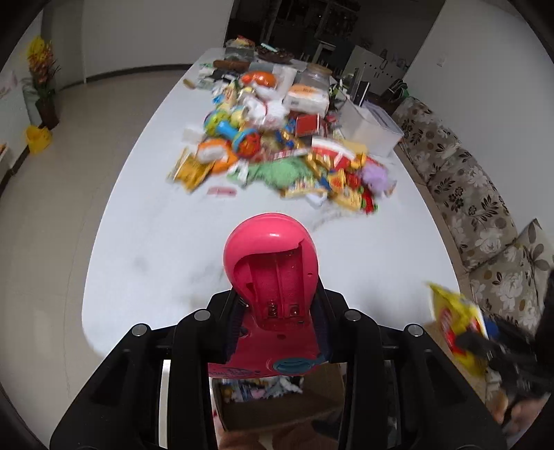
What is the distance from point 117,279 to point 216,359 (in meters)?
0.263

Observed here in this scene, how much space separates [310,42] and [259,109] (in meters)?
5.585

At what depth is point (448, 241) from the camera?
1.065m

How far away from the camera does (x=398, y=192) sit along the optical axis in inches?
20.20

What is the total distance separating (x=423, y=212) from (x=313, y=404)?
725mm

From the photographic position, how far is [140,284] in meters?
0.238

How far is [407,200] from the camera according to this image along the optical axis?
0.509 meters

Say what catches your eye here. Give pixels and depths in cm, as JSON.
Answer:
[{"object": "pink plastic toy", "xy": [271, 273], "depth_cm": 8.9}, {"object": "white bench", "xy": [145, 242], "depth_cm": 27.1}, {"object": "cardboard box", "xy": [277, 405], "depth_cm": 58.2}]

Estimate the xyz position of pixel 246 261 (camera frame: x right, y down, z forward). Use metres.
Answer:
(-0.013, 0.015, 0.085)

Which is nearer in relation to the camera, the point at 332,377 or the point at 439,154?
the point at 332,377

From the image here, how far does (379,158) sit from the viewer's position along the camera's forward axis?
23.18 inches

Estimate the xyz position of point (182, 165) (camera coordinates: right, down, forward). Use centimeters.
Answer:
(-16.9, -10.3, 33.6)

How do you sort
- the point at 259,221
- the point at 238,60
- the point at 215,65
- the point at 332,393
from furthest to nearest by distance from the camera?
the point at 238,60
the point at 215,65
the point at 332,393
the point at 259,221

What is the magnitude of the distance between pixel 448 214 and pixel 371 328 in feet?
5.315

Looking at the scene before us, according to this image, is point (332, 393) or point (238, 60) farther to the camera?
point (238, 60)

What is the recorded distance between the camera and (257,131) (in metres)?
0.381

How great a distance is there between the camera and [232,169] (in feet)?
1.207

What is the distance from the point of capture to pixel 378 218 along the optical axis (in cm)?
43.2
